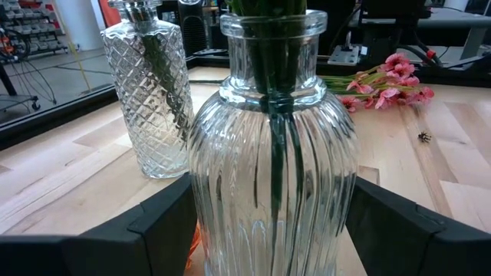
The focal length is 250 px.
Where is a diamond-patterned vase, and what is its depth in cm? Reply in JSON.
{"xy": [149, 100], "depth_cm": 18.0}
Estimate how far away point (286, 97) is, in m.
0.076
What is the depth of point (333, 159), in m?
0.079
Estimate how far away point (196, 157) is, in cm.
8.4
